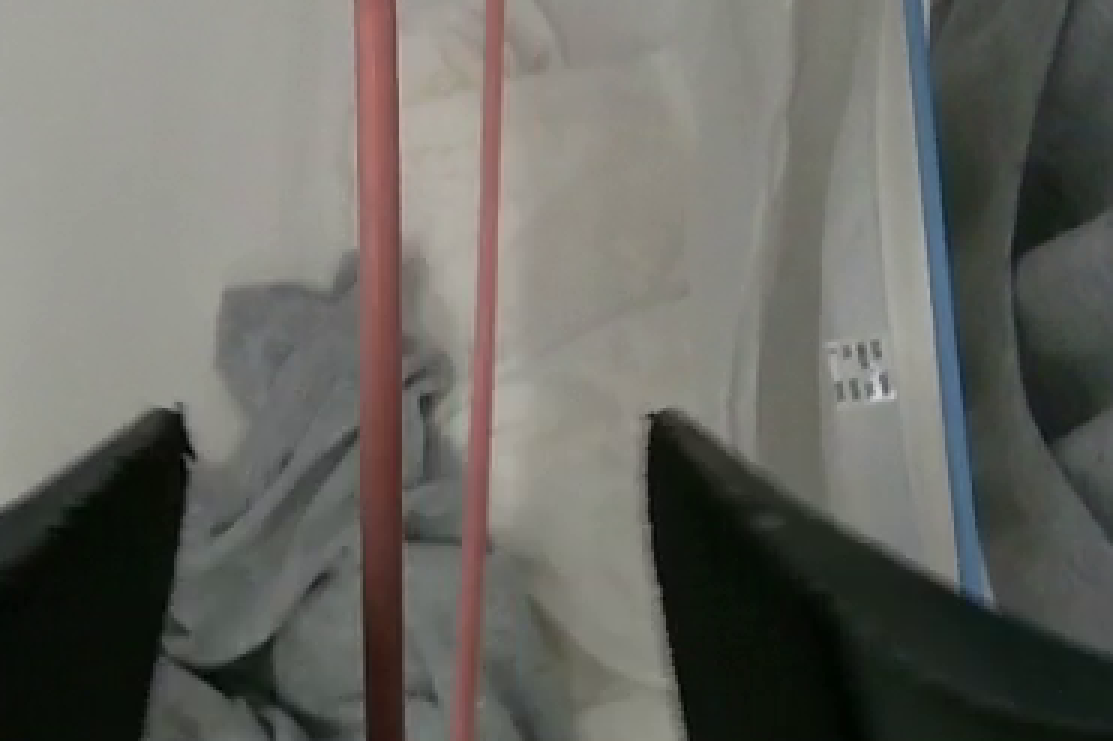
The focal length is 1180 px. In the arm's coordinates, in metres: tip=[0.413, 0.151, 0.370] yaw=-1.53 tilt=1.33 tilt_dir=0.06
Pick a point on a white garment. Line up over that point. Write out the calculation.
White garment: pixel (814, 109)
Spot straight below the gripper: (463, 685)
Error right in the image ≈ 0.091 m
Error up in the image ≈ 0.112 m
Image right, in the arm's axes = (cos(yaw), sin(yaw)) = (cos(-1.53), sin(-1.53)) = (0.041, -0.999)
Image up, in the arm's axes = (-sin(yaw), cos(yaw)) = (0.999, 0.041)
Move = error right × image right + error up × image up = 0.091 × (0.041, -0.999) + 0.112 × (0.999, 0.041) = (0.116, -0.086) m
New position = tip + move = (0.413, 0.151) + (0.116, -0.086) = (0.529, 0.065) m
Distance to move = √(0.116² + (-0.086)²) = 0.144 m
Already lined up (within 0.02 m)? 0.144 ≥ 0.02, so no
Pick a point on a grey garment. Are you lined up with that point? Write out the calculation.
Grey garment: pixel (1099, 319)
Spot straight below the gripper: (463, 685)
Error right in the image ≈ 0.138 m
Error up in the image ≈ 0.050 m
Image right, in the arm's axes = (cos(yaw), sin(yaw)) = (cos(-1.53), sin(-1.53)) = (0.041, -0.999)
Image up, in the arm's axes = (-sin(yaw), cos(yaw)) = (0.999, 0.041)
Move = error right × image right + error up × image up = 0.138 × (0.041, -0.999) + 0.050 × (0.999, 0.041) = (0.056, -0.136) m
New position = tip + move = (0.413, 0.151) + (0.056, -0.136) = (0.469, 0.015) m
Distance to move = √(0.056² + (-0.136)²) = 0.147 m
Lined up (within 0.02 m)? 0.147 ≥ 0.02, so no
